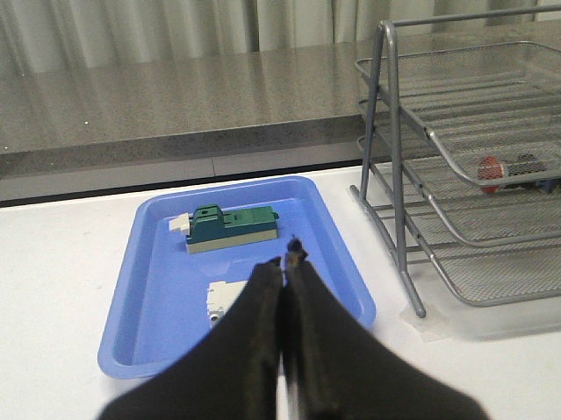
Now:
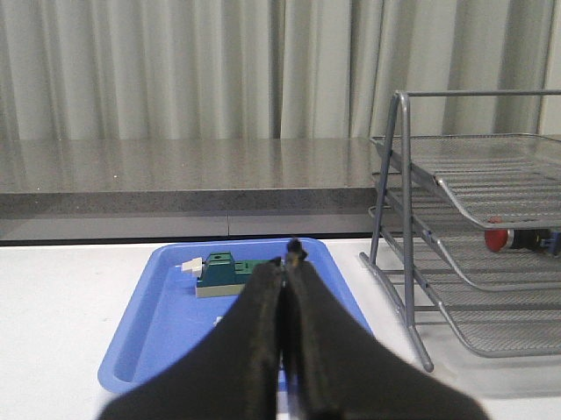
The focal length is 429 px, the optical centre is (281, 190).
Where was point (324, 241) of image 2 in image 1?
[313, 176]
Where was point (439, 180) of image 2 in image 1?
[430, 133]
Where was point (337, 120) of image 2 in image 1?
[320, 25]
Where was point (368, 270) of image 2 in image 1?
[358, 205]
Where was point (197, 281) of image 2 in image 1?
[187, 238]
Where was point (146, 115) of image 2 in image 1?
[110, 37]
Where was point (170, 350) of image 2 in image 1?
[168, 317]
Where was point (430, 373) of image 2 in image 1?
[423, 320]
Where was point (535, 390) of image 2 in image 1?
[525, 329]
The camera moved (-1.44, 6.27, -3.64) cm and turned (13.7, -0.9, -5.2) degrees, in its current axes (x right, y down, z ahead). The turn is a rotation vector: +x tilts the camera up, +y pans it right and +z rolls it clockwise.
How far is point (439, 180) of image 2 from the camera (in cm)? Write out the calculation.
Match in image 1: (430, 133)
Lens distortion: small
Without the rotation = (430, 133) rotated by (-13.7, 0.9, 5.2) degrees = (438, 250)
Shift in y = 250 - 180 = 70 px
Pixels from centre = 250 - 190 = 60 px
Depth = (focal length × move down - pixels from centre × move ahead) / shift = (429 × 6.27 - 60 × (-3.64)) / 70 = (2689.83 - (-218.4)) / 70 = 2908.23 / 70 = 41.5 cm
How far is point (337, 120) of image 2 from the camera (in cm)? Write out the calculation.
Match in image 1: (320, 25)
Lens distortion: small
Without the rotation = (320, 25) rotated by (-13.7, 0.9, 5.2) degrees = (334, 139)
Shift in y = 139 - 120 = 19 px
Pixels from centre = 139 - 190 = -51 px
Depth = (focal length × move down - pixels from centre × move ahead) / shift = (429 × 6.27 - (-51) × (-3.64)) / 19 = (2689.83 - 185.64) / 19 = 2504.19 / 19 = 131.8 cm
